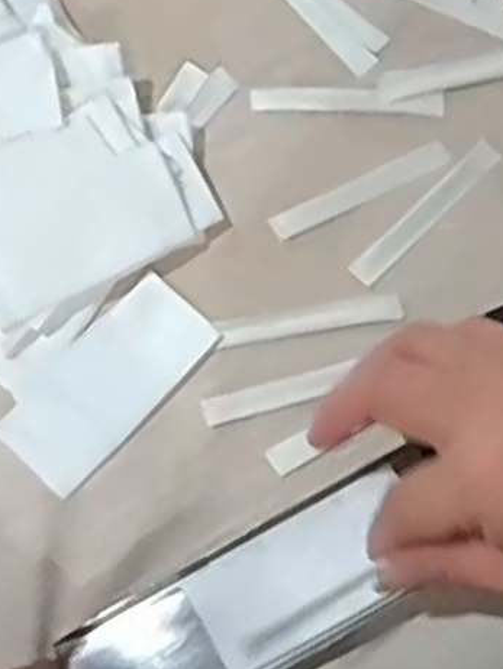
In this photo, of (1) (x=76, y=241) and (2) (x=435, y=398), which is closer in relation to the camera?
(2) (x=435, y=398)

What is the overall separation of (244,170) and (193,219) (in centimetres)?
3.9

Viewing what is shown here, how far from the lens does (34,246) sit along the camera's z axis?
408 millimetres

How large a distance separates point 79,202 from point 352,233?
0.13 m

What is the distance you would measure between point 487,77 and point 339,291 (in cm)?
13.3

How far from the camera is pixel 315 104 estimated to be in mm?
456

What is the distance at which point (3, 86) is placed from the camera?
40.4 centimetres

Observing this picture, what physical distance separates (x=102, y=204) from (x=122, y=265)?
2.8 centimetres

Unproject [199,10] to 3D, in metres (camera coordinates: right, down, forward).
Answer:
(-0.026, -0.158, 0.469)

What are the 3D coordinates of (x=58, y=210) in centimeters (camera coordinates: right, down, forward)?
(-8.4, -5.4, 41.1)

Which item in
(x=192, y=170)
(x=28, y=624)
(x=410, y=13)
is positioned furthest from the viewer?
(x=410, y=13)

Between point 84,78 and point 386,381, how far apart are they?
0.671 ft

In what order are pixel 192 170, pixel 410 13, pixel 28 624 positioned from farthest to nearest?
pixel 410 13
pixel 192 170
pixel 28 624

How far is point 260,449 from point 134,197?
124 mm

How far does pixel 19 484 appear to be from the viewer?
39.8cm

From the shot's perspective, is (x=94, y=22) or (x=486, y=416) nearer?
(x=486, y=416)

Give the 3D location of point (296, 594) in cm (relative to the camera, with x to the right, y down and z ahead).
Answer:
(1.8, 10.5, 38.0)

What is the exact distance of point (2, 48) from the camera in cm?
40.7

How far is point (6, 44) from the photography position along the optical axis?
0.41m

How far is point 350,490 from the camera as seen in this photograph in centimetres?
38.4

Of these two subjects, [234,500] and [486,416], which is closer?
[486,416]

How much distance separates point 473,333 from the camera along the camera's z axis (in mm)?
332

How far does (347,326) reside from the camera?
0.43 m
